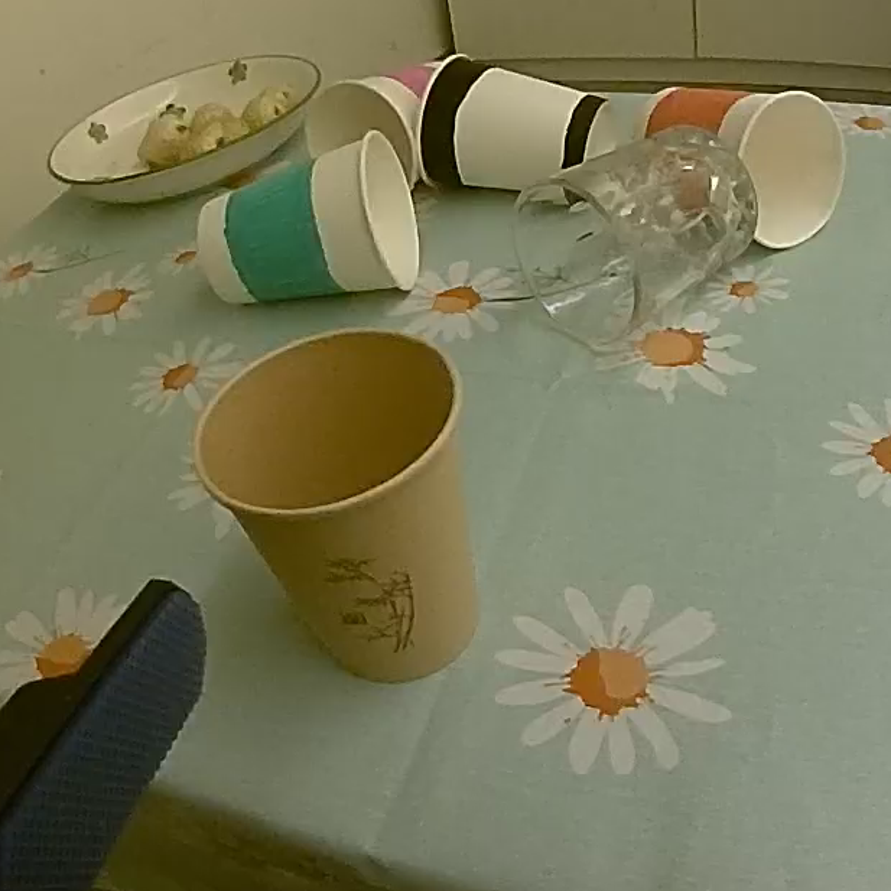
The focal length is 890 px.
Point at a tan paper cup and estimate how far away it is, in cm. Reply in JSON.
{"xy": [328, 446], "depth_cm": 25.3}
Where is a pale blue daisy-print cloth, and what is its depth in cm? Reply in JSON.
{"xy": [680, 812], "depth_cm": 20.6}
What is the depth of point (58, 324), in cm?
43.4
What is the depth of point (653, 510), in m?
0.293
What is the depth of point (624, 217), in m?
0.331
